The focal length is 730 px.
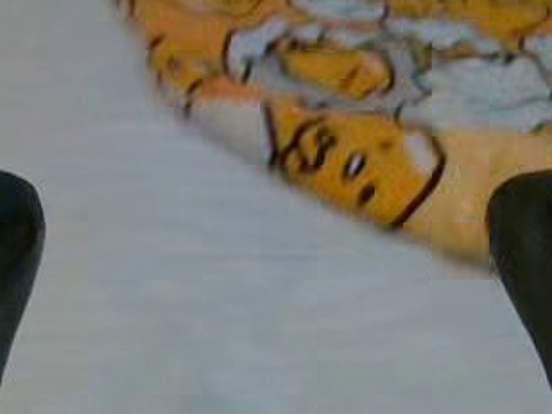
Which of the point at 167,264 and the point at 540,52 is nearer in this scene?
the point at 167,264

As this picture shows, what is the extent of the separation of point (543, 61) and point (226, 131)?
396 millimetres

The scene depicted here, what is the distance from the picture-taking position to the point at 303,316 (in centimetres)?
37.4

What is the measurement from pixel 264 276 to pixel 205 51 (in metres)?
0.285

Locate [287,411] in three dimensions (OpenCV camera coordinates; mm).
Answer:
(4, 87, 322)

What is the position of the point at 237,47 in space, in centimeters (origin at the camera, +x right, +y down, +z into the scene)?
(-3.4, -14.1, 63.2)

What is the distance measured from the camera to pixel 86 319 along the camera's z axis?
344 millimetres

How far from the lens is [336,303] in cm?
38.5

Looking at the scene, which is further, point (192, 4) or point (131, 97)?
point (192, 4)

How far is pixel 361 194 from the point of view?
1.503 ft

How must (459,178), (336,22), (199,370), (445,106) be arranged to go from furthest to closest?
1. (336,22)
2. (445,106)
3. (459,178)
4. (199,370)

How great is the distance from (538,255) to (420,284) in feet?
1.046

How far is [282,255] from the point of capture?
0.412 metres

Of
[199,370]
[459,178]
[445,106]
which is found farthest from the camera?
[445,106]

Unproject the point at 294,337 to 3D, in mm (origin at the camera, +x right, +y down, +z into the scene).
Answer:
(8, 63, 360)

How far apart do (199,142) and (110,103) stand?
84mm

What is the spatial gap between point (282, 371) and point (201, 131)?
0.722ft

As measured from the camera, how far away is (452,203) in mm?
447

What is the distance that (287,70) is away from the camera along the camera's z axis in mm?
600

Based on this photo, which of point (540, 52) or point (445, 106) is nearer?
point (445, 106)

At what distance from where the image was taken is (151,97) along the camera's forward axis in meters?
0.545

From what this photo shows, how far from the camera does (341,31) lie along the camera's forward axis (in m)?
0.711

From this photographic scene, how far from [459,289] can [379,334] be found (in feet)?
0.214
